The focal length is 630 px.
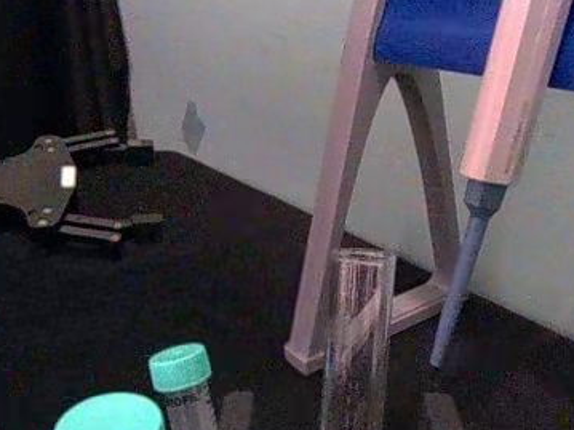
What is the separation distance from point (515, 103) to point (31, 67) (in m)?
0.87

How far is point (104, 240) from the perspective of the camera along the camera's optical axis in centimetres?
36.9

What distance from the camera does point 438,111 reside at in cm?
42.1

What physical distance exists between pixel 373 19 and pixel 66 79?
2.385 feet

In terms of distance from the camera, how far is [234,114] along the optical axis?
0.78 m

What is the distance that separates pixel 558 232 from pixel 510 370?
0.10 m

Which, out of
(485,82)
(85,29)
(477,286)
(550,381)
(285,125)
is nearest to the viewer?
(485,82)

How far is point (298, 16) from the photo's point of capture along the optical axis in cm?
62.6

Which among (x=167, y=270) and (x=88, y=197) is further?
(x=88, y=197)

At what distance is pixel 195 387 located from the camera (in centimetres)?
22.9

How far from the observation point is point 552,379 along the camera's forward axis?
403mm

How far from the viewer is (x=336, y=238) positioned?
40.0cm

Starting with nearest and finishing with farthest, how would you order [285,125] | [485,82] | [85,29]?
[485,82], [285,125], [85,29]

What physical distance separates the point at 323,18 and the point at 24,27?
0.56 metres

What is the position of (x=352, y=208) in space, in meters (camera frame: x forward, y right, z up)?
(0.623, 0.065, 0.006)

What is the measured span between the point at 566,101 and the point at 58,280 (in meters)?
0.45

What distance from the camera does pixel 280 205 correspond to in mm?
711

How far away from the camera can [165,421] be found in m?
0.38

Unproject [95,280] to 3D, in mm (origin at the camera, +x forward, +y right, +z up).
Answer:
(571, -172, -59)

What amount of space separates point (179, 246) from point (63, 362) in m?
0.20

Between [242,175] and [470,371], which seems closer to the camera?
[470,371]

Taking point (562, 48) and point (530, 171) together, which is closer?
point (562, 48)

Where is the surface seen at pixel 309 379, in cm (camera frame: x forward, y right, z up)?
(42.0, 1.5, -11.0)
